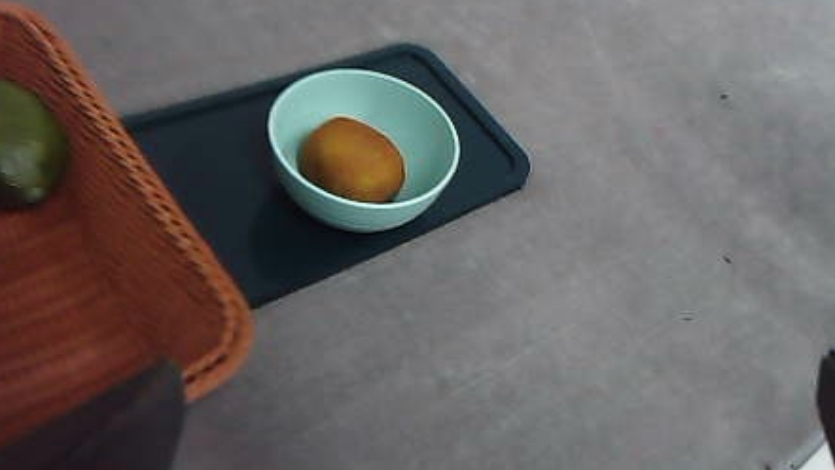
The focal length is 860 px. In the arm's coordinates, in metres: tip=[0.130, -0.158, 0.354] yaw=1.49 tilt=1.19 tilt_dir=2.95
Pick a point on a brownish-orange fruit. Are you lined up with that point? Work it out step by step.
Brownish-orange fruit: at (353, 160)
Going straight down, the gripper lands: below the picture
Gap right in the picture ≈ -0.025 m
Gap up in the picture ≈ 0.329 m
Picture right, in the arm's axes = (cos(yaw), sin(yaw)) = (cos(1.49), sin(1.49)) = (0.081, 0.997)
Picture up, in the arm's axes = (-sin(yaw), cos(yaw)) = (-0.997, 0.081)
Move = gap right * picture right + gap up * picture up = -0.025 * (0.081, 0.997) + 0.329 * (-0.997, 0.081) = (-0.330, 0.002) m
Goal = tip + move = (0.130, -0.158) + (-0.330, 0.002) = (-0.200, -0.156) m
Distance to move = sqrt((-0.330)^2 + 0.002^2) = 0.330 m
Lined up (within 0.02 m)? 0.330 >= 0.02, so no
